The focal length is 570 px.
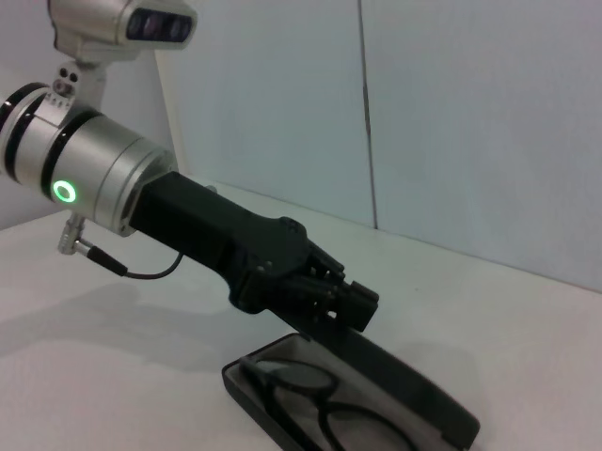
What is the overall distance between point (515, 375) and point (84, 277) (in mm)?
400

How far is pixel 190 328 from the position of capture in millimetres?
449

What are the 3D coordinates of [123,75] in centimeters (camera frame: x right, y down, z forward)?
(-24.8, -20.5, 77.6)

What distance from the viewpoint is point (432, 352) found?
38.3 cm

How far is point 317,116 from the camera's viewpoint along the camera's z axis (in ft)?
1.865

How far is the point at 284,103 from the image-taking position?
60.3cm

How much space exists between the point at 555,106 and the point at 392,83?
0.140 m

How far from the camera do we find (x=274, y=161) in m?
0.654

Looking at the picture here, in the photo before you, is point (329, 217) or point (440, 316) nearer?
point (440, 316)

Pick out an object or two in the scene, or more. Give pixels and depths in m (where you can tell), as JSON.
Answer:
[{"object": "case", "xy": [245, 388], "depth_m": 0.364}, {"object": "glasses", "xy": [304, 394]}, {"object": "lid", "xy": [413, 388]}]

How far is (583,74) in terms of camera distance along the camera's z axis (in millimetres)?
370

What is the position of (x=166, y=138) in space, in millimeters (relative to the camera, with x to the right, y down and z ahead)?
(-207, -129, 836)

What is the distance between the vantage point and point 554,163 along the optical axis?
0.406 m

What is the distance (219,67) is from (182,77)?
0.092m

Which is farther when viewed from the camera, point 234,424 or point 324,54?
point 324,54

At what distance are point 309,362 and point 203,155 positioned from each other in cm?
45.6

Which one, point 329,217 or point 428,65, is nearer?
point 428,65

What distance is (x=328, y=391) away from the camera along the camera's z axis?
35.3cm
